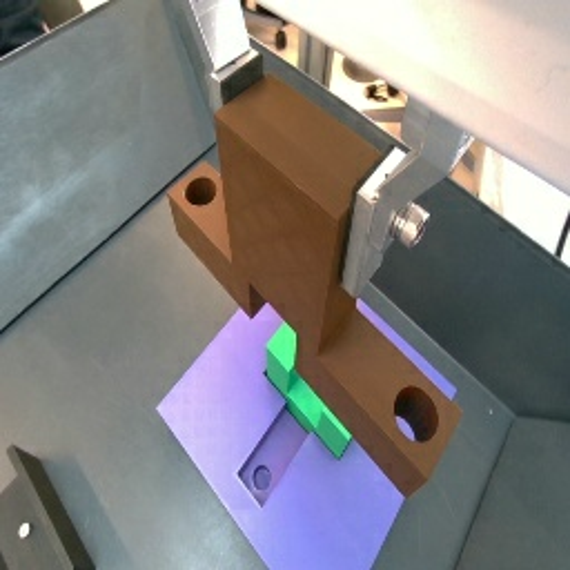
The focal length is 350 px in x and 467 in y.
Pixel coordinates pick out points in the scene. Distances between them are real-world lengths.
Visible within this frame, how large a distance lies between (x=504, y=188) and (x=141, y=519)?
46.9cm

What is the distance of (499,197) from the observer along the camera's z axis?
14.50 inches

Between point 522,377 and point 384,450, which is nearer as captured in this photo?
point 384,450

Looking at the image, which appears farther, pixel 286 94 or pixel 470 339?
pixel 470 339

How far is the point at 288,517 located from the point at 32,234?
424 mm

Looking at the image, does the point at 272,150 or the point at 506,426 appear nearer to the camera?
the point at 272,150

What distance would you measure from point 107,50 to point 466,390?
599 millimetres

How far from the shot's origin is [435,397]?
0.510 ft

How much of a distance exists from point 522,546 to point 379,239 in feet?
1.152

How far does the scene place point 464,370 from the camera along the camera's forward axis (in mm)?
443

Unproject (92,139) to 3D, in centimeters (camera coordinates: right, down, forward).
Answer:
(-26.6, -15.6, 49.2)

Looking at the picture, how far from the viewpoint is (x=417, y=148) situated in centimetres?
9.5

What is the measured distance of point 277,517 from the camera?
32.2 cm

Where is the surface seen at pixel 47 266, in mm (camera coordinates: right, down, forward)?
(-316, -19, 472)

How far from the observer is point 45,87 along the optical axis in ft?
1.503

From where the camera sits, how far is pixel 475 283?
1.299 feet

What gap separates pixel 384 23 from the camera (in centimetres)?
7.0

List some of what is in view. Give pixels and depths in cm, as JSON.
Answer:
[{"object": "purple board", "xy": [223, 413], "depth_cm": 36.1}]
